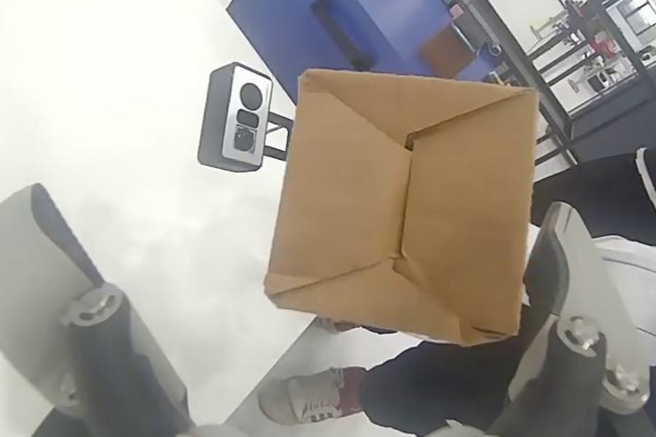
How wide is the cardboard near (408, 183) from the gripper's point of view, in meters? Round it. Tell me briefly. Width-wise, the cardboard near (408, 183) comes in at 0.08m.
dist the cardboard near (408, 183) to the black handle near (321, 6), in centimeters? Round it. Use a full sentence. A string stretched from the cardboard near (408, 183) to the black handle near (321, 6) would measure 62cm.
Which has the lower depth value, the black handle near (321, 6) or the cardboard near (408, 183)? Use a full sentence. Comparing the black handle near (321, 6) with the cardboard near (408, 183), the nearer to the camera is the cardboard.
